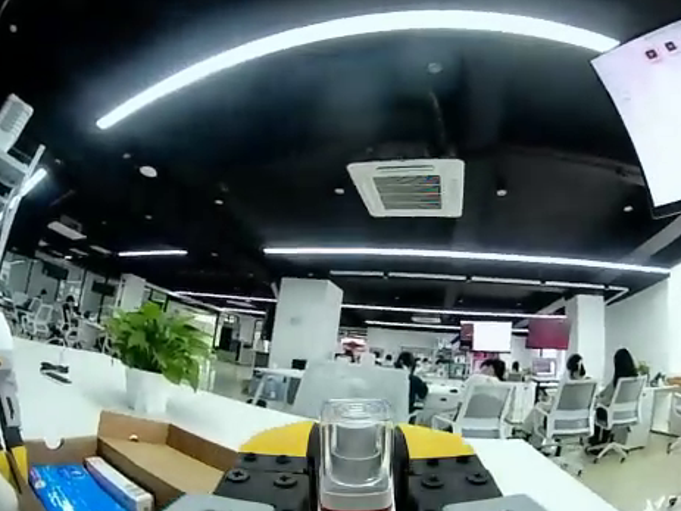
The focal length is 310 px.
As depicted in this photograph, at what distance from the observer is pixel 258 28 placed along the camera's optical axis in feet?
4.911

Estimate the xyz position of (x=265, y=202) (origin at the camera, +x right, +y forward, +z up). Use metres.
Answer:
(-0.878, 3.547, 0.632)

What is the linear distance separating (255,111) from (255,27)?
0.860 m

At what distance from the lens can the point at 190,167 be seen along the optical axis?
3.000 metres

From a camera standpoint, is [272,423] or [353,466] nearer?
[353,466]

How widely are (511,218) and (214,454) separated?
3.593m

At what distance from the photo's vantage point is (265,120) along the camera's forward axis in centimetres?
239.1

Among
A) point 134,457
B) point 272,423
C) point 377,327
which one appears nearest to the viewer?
point 134,457

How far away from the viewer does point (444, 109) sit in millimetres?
2074

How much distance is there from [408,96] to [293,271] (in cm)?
377.0

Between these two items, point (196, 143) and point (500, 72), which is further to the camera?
point (196, 143)

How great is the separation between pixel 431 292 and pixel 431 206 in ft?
7.861

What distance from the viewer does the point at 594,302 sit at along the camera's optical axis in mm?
4558

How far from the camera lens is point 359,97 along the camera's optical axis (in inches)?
83.36

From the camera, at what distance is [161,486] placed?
217 mm

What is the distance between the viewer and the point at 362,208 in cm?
345.0

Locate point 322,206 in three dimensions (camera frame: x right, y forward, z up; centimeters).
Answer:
(-20.0, 352.2, 55.7)

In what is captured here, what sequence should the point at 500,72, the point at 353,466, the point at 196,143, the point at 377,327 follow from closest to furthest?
the point at 353,466
the point at 500,72
the point at 196,143
the point at 377,327

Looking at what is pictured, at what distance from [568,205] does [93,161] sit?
5512 mm

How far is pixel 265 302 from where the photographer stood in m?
5.142

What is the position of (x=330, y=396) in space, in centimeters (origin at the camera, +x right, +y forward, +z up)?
(-4.4, 118.4, -58.0)

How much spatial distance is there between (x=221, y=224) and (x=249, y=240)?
55.5cm

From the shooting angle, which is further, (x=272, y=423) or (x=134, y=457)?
(x=272, y=423)
